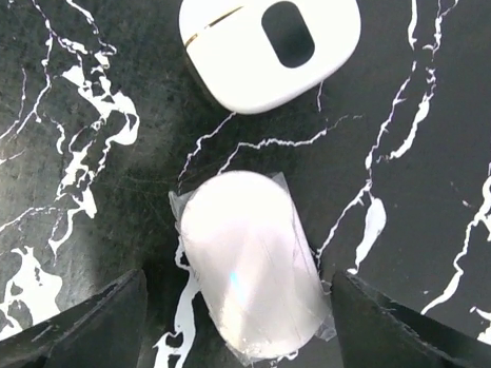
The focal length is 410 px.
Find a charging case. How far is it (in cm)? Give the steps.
Location: (269, 31)
Endpoints: (182, 39), (358, 39)
Span in the image = 358 - 182 = 176 px
Physical span: about 5.4 cm
Distance = focal length * physical span / span in the image = 410 * 5.4 / 176 = 12.6 cm
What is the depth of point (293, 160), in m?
0.152
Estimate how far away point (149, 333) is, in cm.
15.8
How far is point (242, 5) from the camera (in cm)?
11.8
